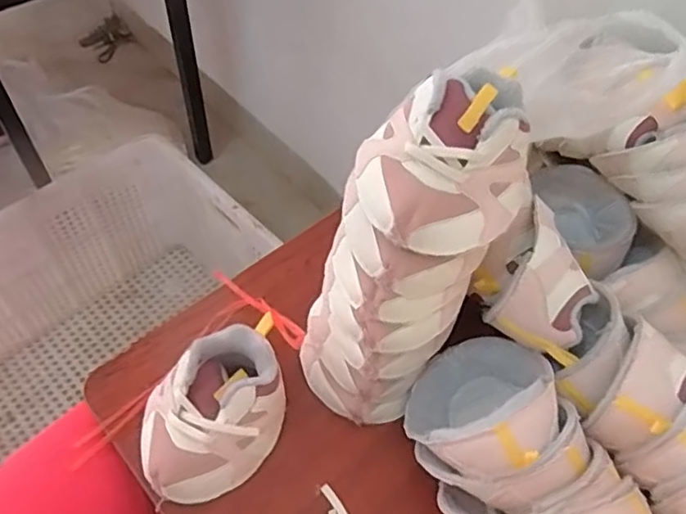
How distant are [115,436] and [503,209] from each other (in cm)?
35.4

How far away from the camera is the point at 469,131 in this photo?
38.5 cm

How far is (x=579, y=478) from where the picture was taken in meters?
0.397

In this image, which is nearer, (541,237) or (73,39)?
(541,237)

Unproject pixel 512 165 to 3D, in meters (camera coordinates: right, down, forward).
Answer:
(0.113, -0.061, 0.403)

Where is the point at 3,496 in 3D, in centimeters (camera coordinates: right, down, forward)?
(-26.5, 18.7, 47.3)

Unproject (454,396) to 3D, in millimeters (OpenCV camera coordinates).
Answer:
(91, 114, 495)

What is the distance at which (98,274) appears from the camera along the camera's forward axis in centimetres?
112.8

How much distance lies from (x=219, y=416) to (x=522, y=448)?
0.219 m

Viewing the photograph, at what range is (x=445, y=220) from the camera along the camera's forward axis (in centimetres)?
38.6

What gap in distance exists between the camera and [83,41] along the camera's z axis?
5.370ft

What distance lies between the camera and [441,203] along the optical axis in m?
0.384

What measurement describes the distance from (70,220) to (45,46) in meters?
0.890

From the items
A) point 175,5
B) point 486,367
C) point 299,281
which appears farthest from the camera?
point 175,5

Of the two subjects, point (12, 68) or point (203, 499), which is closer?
point (203, 499)

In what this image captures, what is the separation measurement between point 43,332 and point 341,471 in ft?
2.781

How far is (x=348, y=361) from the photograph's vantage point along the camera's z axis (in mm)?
470

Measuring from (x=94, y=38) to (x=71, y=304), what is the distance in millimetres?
866

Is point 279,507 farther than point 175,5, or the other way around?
point 175,5

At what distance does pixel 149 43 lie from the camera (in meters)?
1.651

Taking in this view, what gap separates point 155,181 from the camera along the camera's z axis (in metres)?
1.031

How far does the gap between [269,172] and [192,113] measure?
22.3 cm

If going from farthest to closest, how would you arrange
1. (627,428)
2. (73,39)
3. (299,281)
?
(73,39) → (299,281) → (627,428)
